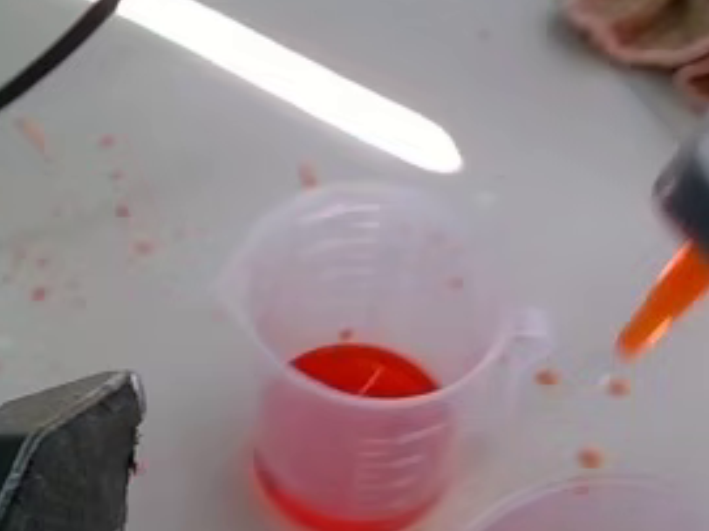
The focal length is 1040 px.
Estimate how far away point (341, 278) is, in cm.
31.1
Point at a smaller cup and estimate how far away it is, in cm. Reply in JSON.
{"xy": [359, 265], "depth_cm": 31.0}
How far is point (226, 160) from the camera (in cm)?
41.1
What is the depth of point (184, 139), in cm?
41.6
